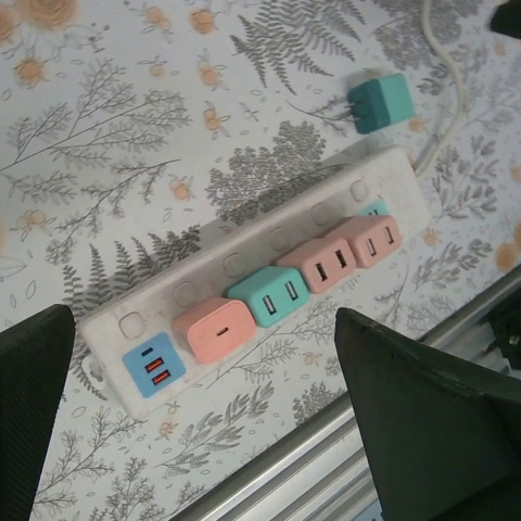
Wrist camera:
If the pink plug at [372, 236] tows the small teal plug at [274, 292] behind it, which way is the pair heading in the image, right or left? right
In the camera's view, shifting the gripper which way, left or right, would narrow the sideways gap to the pink plug at [372, 236]? right
Would you disagree or agree with calling it a mistake to say the small teal plug at [274, 292] is left of the gripper from the camera's view? agree
